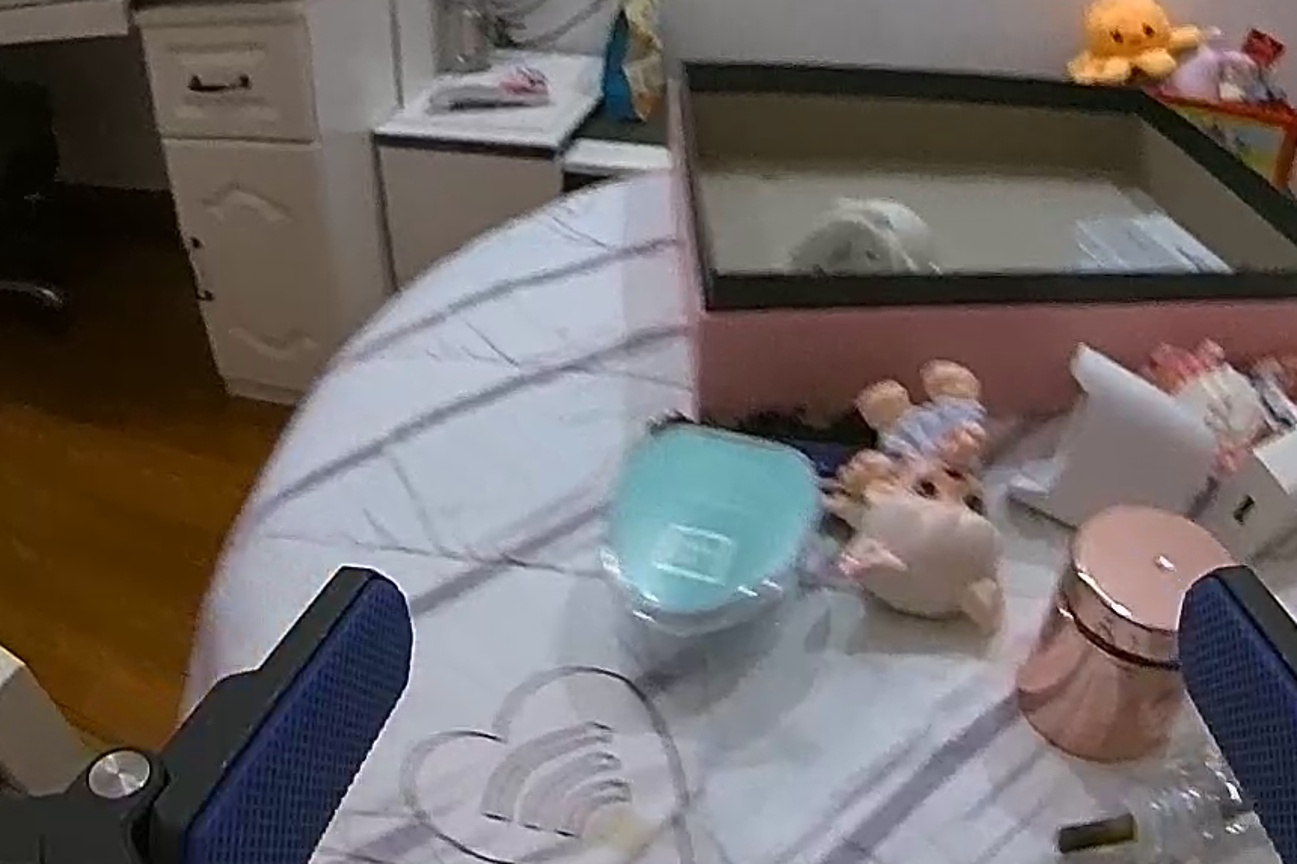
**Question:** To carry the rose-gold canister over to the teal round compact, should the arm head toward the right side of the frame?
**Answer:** No

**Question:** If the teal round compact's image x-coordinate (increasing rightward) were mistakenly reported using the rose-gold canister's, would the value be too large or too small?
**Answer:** Too large

